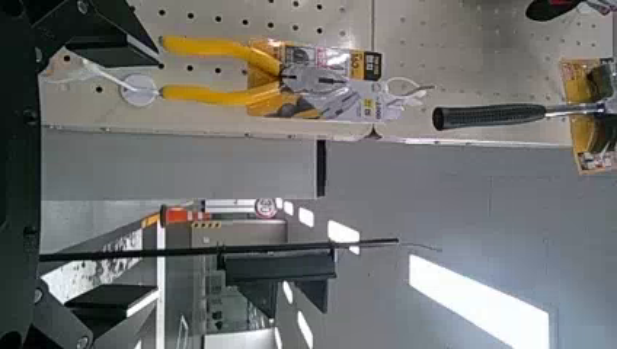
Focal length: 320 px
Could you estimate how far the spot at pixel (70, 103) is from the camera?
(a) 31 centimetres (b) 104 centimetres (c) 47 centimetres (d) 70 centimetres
(a)

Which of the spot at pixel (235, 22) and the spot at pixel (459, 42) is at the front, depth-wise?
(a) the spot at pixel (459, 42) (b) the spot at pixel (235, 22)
(b)

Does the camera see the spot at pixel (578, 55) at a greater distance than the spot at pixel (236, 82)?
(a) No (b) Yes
(b)

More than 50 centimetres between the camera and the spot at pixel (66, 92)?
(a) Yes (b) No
(b)

